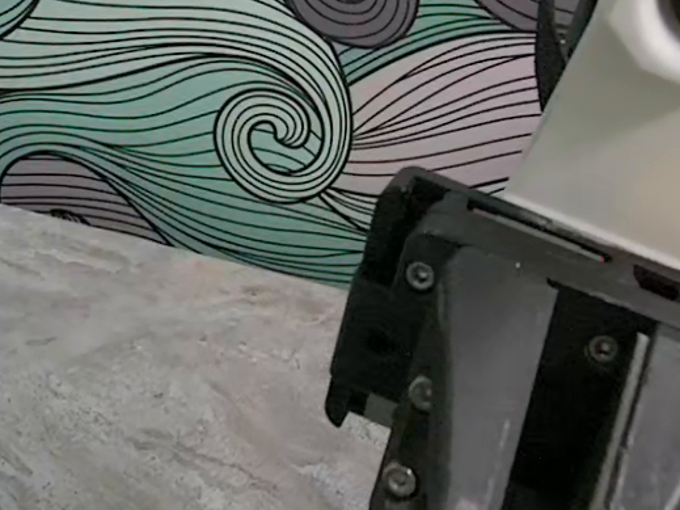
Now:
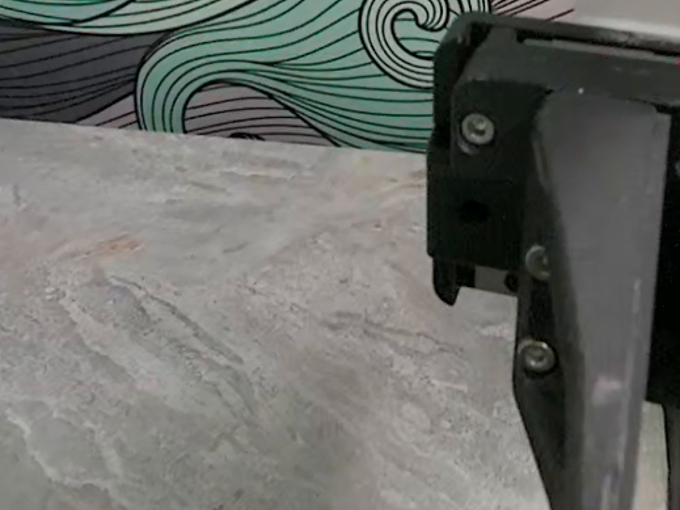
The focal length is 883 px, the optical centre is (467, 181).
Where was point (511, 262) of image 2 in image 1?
moved
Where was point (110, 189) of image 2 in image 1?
out of view
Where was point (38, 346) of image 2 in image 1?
out of view
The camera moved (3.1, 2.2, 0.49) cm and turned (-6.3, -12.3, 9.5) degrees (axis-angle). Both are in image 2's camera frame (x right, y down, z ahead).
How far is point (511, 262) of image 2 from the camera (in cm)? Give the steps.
Match in image 1: it moved, so can't triangulate
Depth by eye ≈ 18.1 cm
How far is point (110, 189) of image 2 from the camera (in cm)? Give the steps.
Match in image 1: out of view, so can't triangulate
Depth by eye ≈ 71.3 cm
